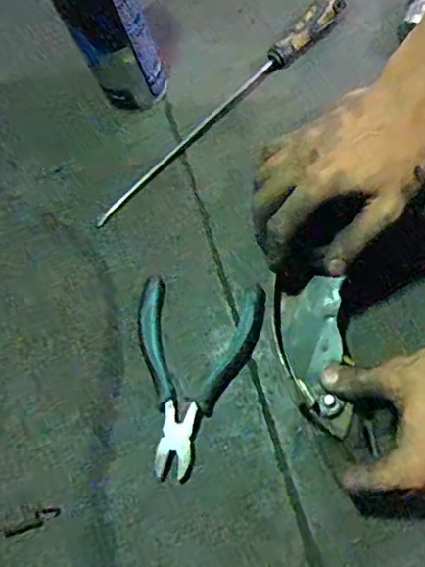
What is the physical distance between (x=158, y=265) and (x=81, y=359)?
96mm

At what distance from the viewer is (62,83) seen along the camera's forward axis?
0.52m

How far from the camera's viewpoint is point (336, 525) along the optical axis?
424 mm

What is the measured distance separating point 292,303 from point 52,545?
0.778ft

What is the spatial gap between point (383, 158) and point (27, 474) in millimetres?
351

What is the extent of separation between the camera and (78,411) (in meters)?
0.49

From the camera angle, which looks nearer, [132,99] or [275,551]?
[275,551]

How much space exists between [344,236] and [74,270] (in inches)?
9.85

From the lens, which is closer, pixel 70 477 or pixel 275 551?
pixel 275 551

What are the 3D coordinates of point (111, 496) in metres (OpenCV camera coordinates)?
(-0.068, 0.150, 0.462)

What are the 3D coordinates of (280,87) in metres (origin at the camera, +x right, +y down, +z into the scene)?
(0.070, -0.206, 0.563)

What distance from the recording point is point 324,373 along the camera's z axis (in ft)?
1.36

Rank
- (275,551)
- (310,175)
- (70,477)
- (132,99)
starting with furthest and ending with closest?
1. (132,99)
2. (70,477)
3. (275,551)
4. (310,175)

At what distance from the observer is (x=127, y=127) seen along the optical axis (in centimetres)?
57.4

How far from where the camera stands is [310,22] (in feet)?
1.79

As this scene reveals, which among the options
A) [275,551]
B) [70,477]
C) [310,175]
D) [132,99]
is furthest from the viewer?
[132,99]

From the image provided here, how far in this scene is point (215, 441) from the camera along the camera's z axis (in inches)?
18.04

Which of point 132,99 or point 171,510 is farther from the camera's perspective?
point 132,99

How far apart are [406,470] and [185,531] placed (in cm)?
17.4

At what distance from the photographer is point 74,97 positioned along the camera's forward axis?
534mm

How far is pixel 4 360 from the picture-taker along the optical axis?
51.6cm

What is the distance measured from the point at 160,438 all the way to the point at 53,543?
97mm

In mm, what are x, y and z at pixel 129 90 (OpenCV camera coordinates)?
(-79, -189, 548)
